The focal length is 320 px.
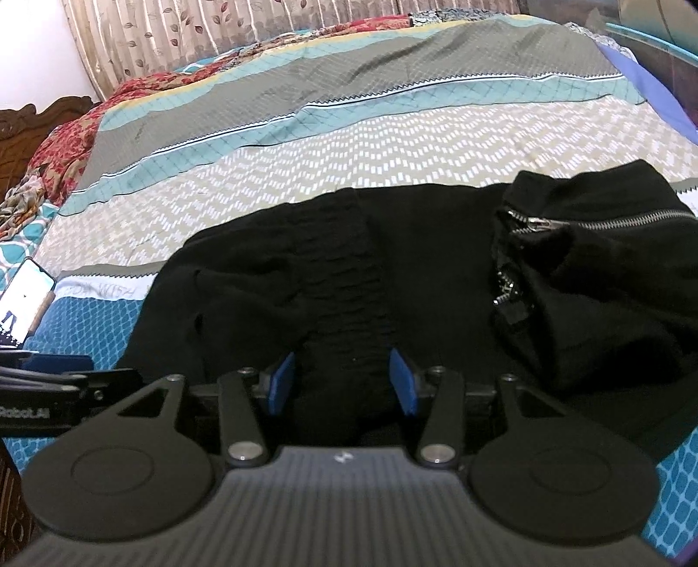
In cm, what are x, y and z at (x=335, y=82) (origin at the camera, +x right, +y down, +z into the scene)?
(-2.0, -35.7, 49.8)

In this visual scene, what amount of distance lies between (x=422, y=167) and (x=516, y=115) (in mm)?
202

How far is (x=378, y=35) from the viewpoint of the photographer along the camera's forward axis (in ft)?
1.855

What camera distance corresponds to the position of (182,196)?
1.520 feet

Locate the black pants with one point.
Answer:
(436,271)

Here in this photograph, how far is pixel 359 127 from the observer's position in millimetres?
443

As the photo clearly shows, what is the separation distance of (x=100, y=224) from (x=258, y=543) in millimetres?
711

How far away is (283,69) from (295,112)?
0.192m

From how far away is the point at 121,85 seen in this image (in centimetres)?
103.8

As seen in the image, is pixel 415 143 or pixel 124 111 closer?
pixel 415 143

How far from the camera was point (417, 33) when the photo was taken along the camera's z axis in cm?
53.5

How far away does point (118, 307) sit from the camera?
0.985 ft

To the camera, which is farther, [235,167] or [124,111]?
[124,111]

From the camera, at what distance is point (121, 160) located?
0.611 m

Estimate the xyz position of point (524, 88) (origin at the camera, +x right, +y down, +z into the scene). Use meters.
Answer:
(0.277, -0.303, 0.382)

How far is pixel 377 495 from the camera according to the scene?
46 mm

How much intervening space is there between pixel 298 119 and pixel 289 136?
0.042 m
